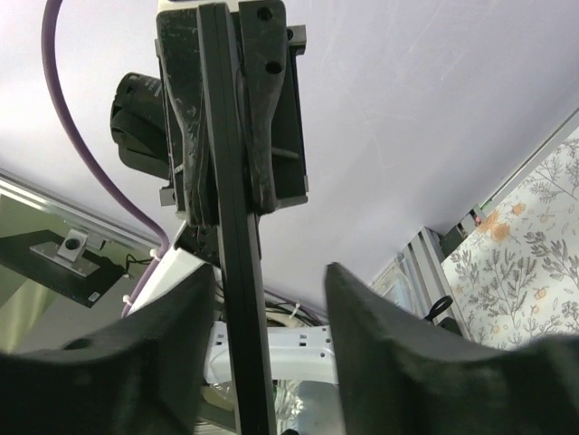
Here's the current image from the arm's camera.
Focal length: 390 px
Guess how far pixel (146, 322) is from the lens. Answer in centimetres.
Around 8.6 centimetres.
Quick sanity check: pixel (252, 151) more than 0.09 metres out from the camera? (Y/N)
Y.
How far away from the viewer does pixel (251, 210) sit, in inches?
Around 5.0 inches.
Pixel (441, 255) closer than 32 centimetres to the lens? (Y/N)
N.
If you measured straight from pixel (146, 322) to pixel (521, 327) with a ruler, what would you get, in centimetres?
Around 47.9 centimetres.
